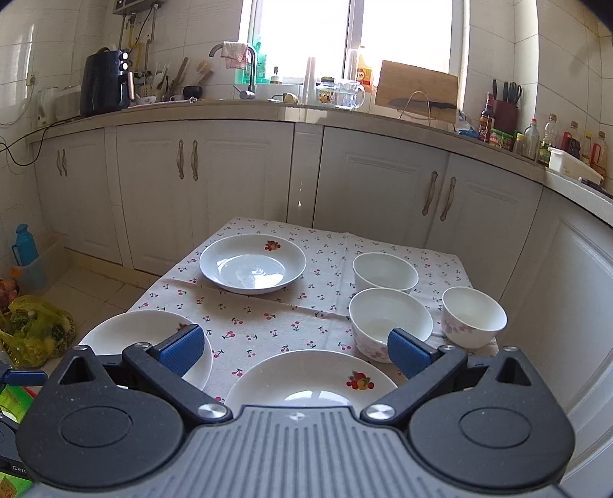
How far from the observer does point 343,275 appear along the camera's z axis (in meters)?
0.510

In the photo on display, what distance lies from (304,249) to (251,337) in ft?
0.851

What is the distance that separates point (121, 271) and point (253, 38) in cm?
137.9

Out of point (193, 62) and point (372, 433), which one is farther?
point (193, 62)

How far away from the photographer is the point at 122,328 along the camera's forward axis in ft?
1.050

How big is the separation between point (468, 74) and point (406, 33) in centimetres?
36.3

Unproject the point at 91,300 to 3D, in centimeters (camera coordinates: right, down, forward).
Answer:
(-101.8, 18.6, 113.4)

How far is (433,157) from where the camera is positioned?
0.733 m

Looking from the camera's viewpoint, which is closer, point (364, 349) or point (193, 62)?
point (364, 349)

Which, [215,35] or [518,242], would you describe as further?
[215,35]

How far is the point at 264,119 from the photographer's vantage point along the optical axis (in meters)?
0.757

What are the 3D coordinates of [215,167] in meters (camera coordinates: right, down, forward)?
(-0.275, -0.322, 0.898)

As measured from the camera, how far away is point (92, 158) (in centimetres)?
98.0

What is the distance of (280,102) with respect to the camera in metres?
0.726

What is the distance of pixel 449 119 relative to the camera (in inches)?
37.94

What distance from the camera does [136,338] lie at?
323mm

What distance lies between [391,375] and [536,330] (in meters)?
0.710

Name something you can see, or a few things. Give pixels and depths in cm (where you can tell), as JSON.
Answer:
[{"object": "bowls", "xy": [390, 318], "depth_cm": 37.8}, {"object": "yellow bag", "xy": [36, 331]}, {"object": "black appliance", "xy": [107, 82], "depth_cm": 83.6}]
